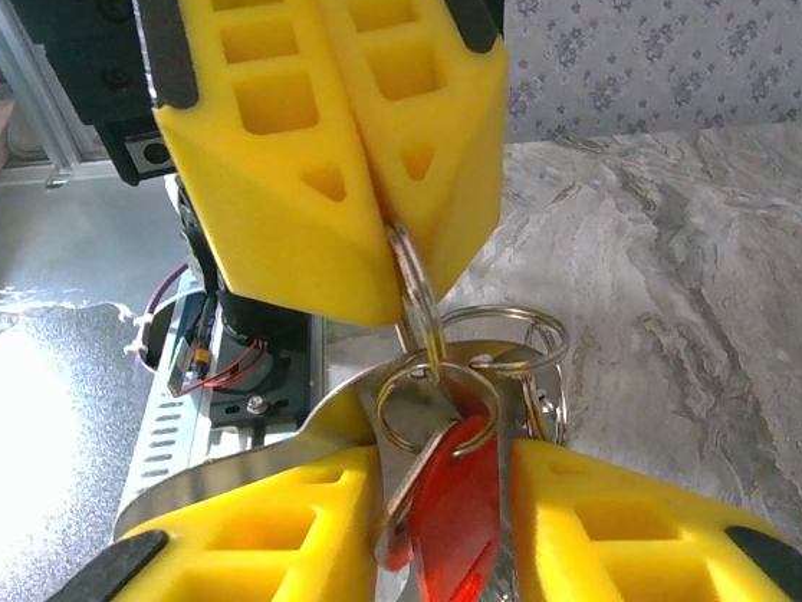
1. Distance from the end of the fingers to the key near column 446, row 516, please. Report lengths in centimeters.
~0.7 cm
